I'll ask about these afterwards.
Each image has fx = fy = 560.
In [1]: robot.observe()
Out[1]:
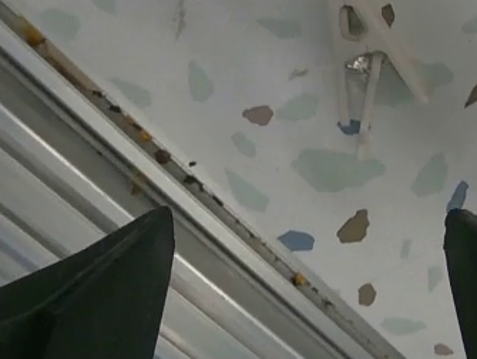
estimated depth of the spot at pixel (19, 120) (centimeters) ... 22.9
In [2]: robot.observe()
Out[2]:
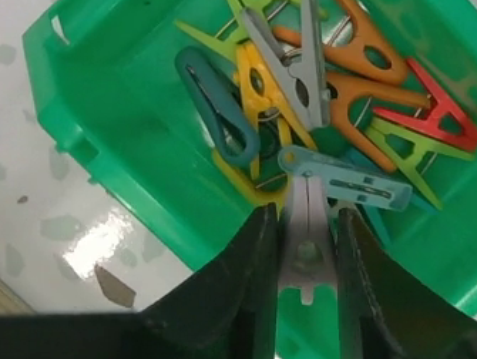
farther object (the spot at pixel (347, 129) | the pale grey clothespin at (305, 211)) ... spot at pixel (347, 129)
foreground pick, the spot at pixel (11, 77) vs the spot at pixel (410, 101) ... spot at pixel (410, 101)
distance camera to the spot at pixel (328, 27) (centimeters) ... 23.3
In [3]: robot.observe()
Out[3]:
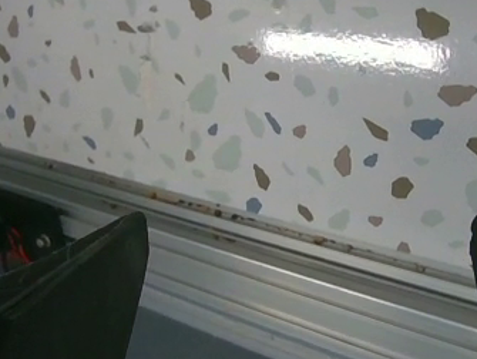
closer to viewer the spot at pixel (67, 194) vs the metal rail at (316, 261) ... metal rail at (316, 261)
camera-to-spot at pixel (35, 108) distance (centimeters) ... 51.5
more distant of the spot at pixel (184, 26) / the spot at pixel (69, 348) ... spot at pixel (184, 26)
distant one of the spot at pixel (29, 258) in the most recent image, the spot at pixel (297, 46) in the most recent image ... spot at pixel (29, 258) in the most recent image
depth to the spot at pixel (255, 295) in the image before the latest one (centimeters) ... 9.2
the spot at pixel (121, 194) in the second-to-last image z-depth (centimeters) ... 18.0
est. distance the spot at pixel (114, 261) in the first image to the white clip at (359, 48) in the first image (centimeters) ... 11.7
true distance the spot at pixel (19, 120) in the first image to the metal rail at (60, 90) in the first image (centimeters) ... 2.3
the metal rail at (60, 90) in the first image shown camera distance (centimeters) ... 22.1
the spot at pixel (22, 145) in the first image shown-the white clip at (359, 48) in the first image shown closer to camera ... white clip at (359, 48) in the first image shown
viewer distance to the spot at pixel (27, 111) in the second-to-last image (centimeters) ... 26.3
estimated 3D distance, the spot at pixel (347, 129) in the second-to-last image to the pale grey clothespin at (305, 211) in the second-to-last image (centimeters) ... 10.3
